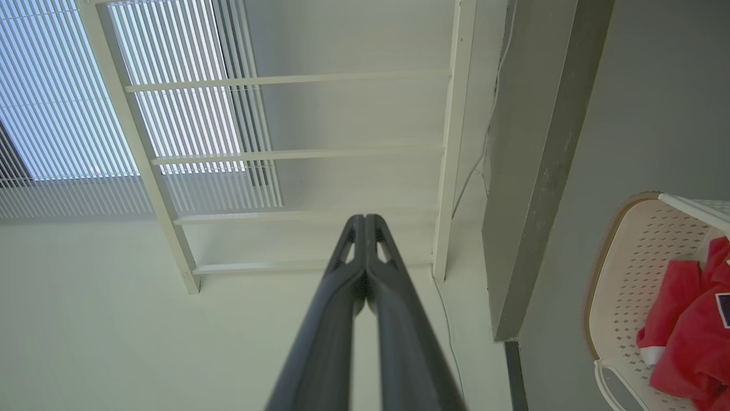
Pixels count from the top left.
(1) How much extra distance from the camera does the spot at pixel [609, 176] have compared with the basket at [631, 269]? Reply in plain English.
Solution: The spot at pixel [609, 176] is farther by 14.6 cm.
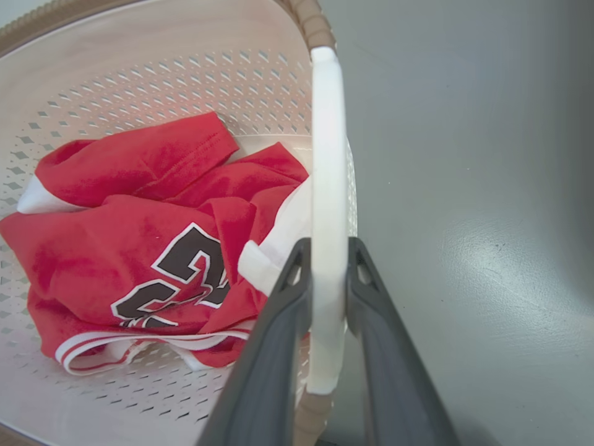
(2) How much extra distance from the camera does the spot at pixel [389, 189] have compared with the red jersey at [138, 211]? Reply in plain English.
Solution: The spot at pixel [389, 189] is farther by 5.1 cm.
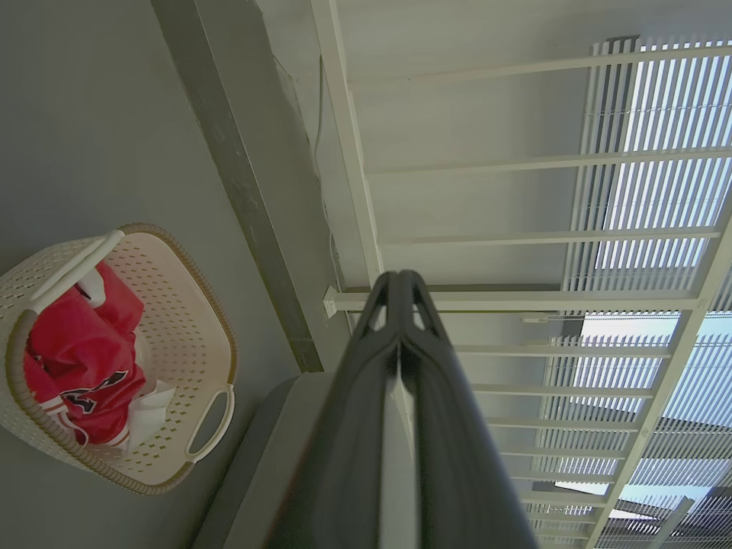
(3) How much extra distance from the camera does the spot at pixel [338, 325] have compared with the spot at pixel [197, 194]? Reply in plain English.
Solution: The spot at pixel [338, 325] is farther by 55.0 cm.
